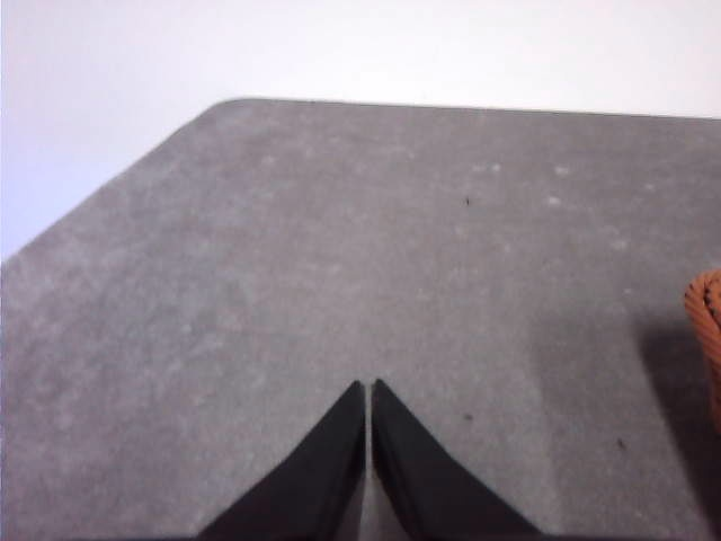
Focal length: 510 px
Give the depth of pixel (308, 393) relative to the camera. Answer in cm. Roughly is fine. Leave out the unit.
28
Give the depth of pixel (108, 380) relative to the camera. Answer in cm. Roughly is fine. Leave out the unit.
29
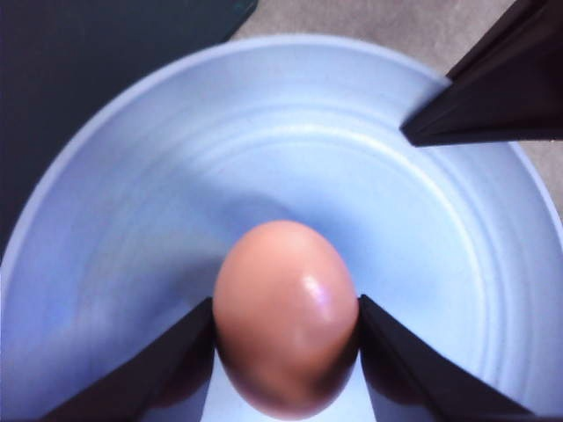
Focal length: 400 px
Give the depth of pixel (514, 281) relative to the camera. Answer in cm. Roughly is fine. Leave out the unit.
15
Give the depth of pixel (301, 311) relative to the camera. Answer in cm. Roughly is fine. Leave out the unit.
10
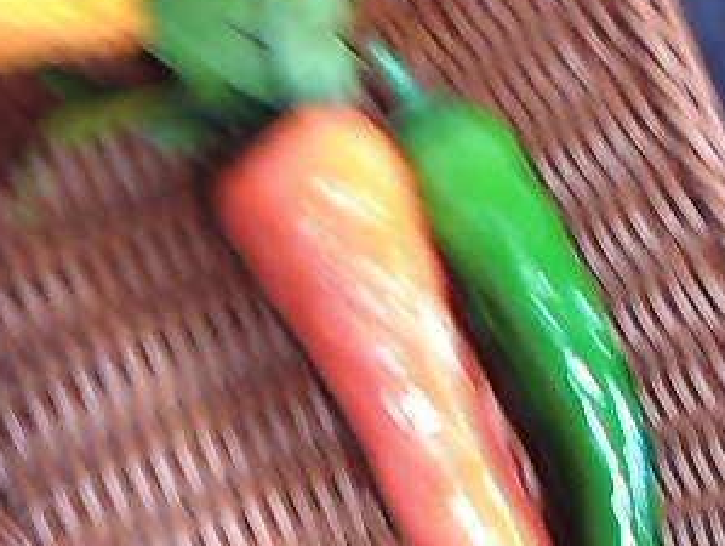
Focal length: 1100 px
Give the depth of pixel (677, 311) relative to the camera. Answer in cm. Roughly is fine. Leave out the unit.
25
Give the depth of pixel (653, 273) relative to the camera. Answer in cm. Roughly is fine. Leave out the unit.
25
